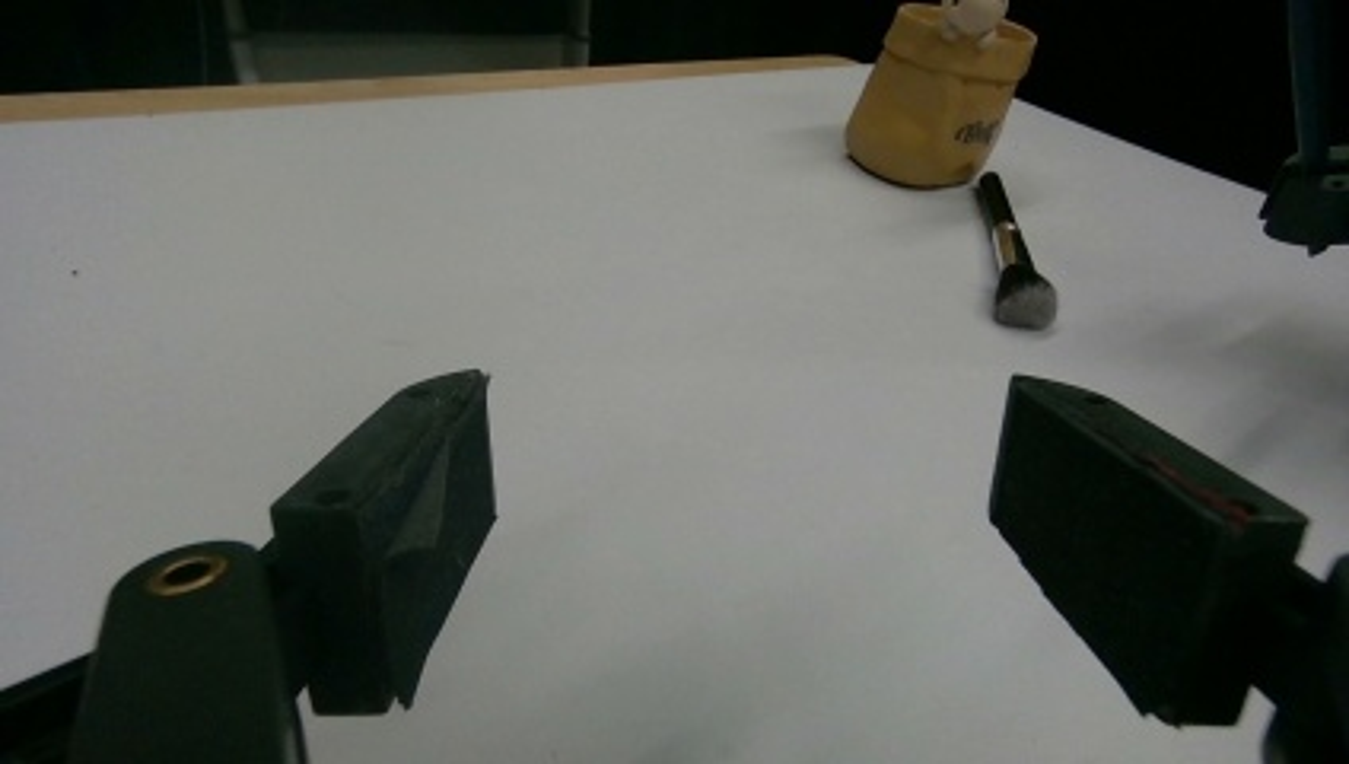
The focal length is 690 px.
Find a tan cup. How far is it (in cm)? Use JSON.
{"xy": [924, 125], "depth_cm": 35.5}
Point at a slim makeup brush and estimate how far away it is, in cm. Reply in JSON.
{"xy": [1029, 297], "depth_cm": 27.2}
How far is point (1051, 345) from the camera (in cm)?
27.3
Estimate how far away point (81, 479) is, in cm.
15.8
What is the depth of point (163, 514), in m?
0.154
